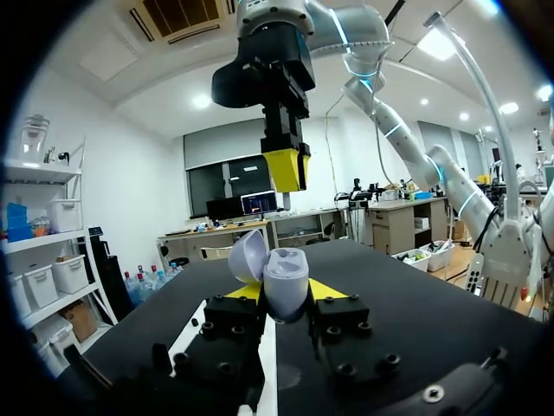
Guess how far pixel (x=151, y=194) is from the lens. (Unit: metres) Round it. about 2.20 m
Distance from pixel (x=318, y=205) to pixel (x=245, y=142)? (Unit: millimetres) about 1659 mm
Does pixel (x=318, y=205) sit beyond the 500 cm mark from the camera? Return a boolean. false
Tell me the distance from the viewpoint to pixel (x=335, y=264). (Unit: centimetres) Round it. about 48 cm
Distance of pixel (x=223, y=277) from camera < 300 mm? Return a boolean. false
